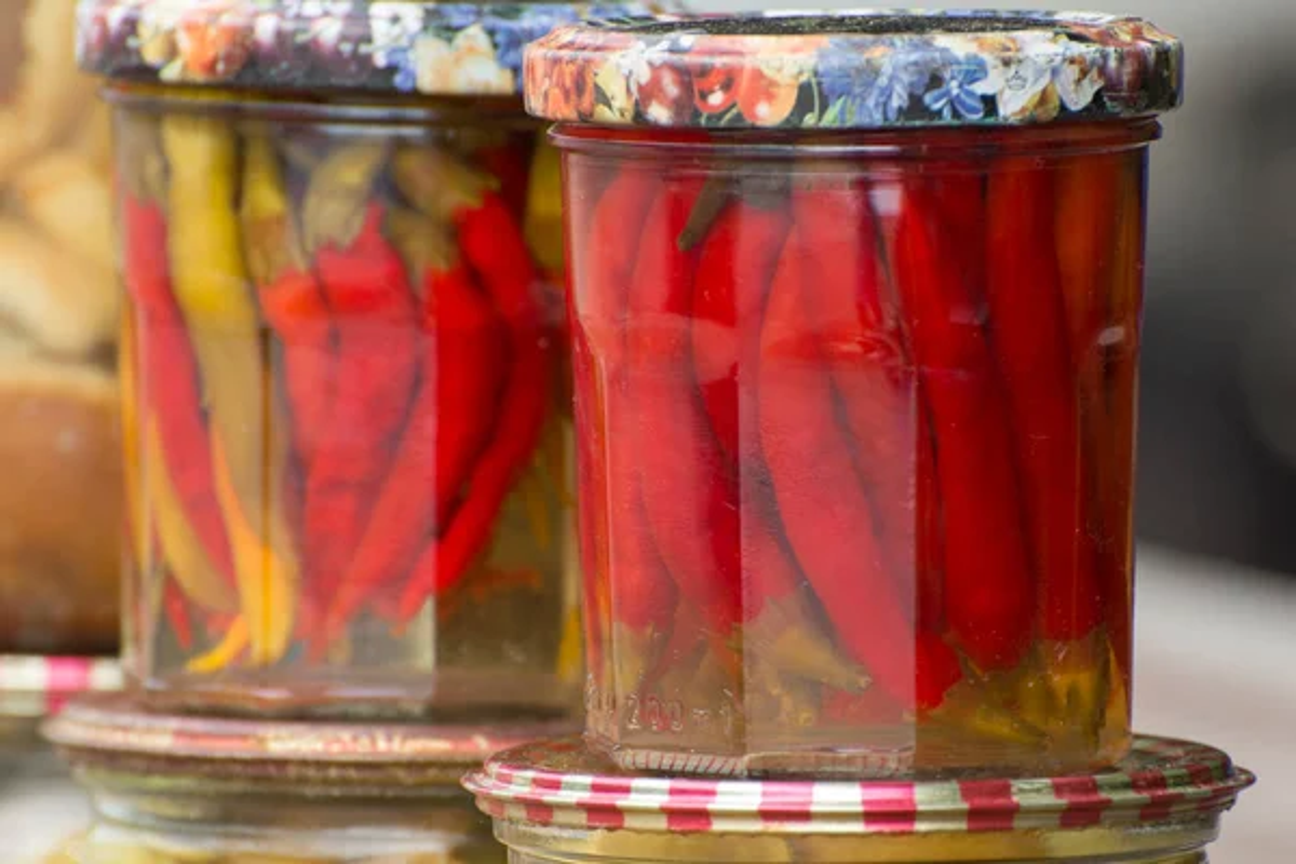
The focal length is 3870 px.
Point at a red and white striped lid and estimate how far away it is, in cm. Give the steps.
Position in the image: (854, 808)
Edges: (478, 795), (1249, 783)
Apparent size = √((1249 − 478)² + (795 − 783)²) = 771 px
True size ≈ 8.6 cm
Distance from the camera = focal length × true size / apparent size = 3870 × 8.6 / 771 = 43.2 cm
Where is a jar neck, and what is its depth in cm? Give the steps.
Position in the image: (862, 141)
Edges: (556, 141), (1156, 137)
Apparent size = √((1156 − 556)² + (141 − 137)²) = 600 px
True size ≈ 6.6 cm
Distance from the camera = focal length × true size / apparent size = 3870 × 6.6 / 600 = 42.6 cm
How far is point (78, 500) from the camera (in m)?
0.583
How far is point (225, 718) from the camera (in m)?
0.507
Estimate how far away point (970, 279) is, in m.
0.424
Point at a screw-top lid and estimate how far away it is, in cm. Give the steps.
Position in the image: (856, 70)
Edges: (525, 76), (1180, 63)
Apparent size = √((1180 − 525)² + (76 − 63)²) = 655 px
True size ≈ 7.1 cm
Distance from the camera = focal length × true size / apparent size = 3870 × 7.1 / 655 = 41.9 cm
